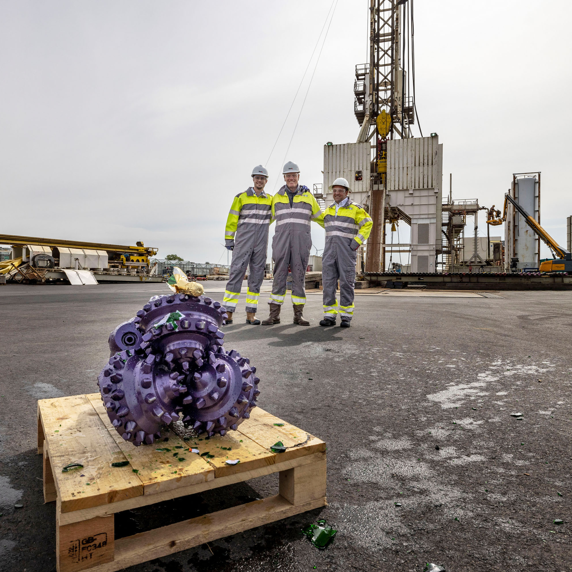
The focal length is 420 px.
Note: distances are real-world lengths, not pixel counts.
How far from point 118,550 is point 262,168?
578 centimetres

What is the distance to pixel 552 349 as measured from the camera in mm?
4359

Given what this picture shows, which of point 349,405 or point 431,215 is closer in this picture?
point 349,405

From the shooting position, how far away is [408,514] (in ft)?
4.86

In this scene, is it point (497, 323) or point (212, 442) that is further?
point (497, 323)

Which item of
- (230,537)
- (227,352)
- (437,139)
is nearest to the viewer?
(230,537)

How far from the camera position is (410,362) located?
379cm

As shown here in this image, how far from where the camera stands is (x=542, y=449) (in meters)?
1.97

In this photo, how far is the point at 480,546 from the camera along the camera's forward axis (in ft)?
4.25

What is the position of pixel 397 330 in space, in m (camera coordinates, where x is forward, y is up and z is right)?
(5.71, -0.60, 1.52)

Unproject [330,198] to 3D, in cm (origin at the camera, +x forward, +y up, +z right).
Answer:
(2598, 544, 275)

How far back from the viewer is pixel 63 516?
1.11 meters

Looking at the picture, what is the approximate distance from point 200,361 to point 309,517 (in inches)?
26.5

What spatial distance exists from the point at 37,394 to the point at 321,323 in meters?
4.06

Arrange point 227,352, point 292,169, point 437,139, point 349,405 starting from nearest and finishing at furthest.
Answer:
1. point 227,352
2. point 349,405
3. point 292,169
4. point 437,139

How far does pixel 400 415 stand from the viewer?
2.46 meters

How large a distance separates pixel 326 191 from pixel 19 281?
18894 millimetres

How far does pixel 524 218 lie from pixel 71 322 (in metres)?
29.0

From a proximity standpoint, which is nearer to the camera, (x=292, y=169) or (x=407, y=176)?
(x=292, y=169)

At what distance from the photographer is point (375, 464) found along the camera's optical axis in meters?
1.85

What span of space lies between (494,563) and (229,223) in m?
5.67

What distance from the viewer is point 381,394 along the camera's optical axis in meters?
2.87

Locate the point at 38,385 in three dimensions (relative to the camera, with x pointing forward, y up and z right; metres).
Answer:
(2.98, -0.71, -1.76)
